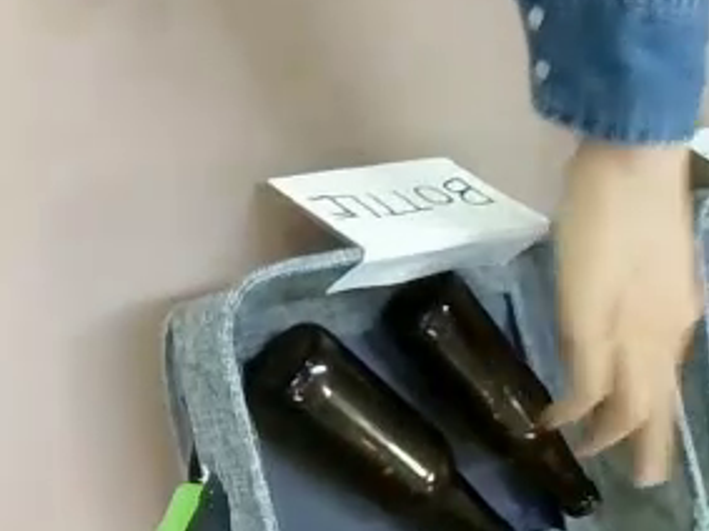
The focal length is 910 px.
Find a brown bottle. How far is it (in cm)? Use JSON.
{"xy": [309, 386], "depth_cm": 43.4}
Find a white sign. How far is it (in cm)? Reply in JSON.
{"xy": [422, 216], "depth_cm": 47.0}
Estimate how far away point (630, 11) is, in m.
0.357
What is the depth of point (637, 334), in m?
0.425
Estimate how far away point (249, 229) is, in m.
0.484
